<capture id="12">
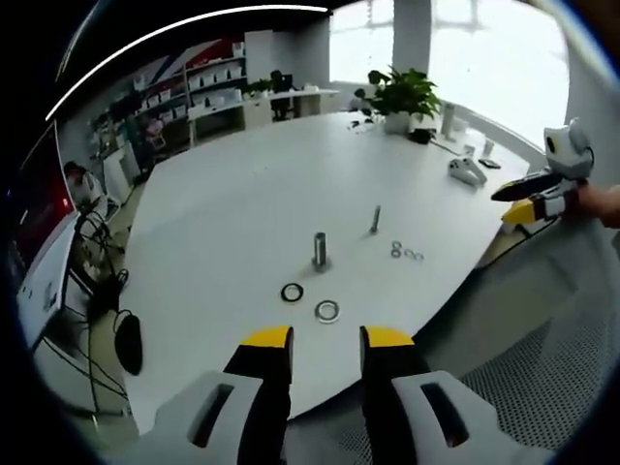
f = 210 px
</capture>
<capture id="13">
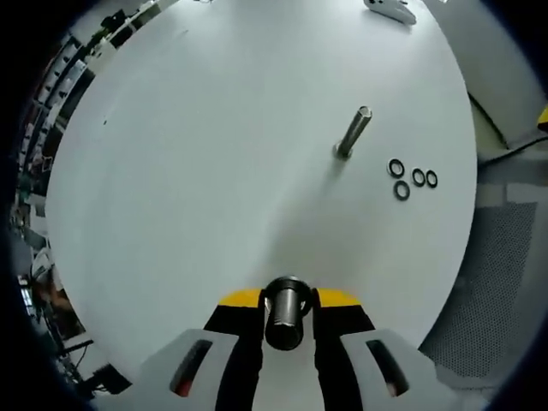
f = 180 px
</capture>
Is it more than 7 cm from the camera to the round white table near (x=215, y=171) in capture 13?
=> Yes.
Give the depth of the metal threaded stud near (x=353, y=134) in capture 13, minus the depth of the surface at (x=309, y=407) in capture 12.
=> -7.4 cm.
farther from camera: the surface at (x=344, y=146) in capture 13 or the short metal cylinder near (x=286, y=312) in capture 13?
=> The surface at (x=344, y=146) in capture 13.
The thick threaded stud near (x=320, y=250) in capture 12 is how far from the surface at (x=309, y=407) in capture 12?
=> 22.1 cm.
